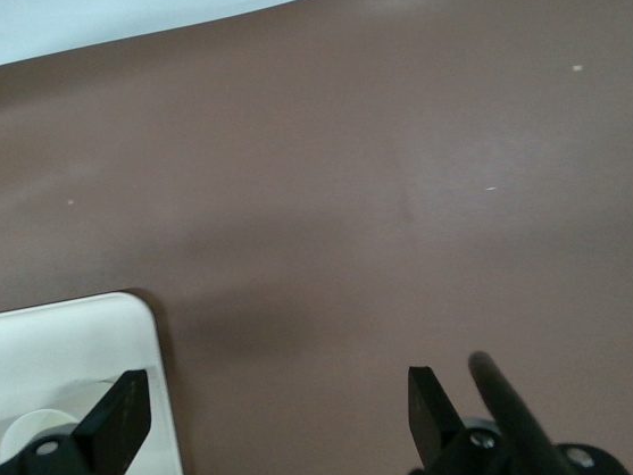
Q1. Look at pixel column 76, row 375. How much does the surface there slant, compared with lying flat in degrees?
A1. 1°.

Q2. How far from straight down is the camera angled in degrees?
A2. 4°.

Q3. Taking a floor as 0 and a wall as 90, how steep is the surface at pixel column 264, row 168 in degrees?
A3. 0°.

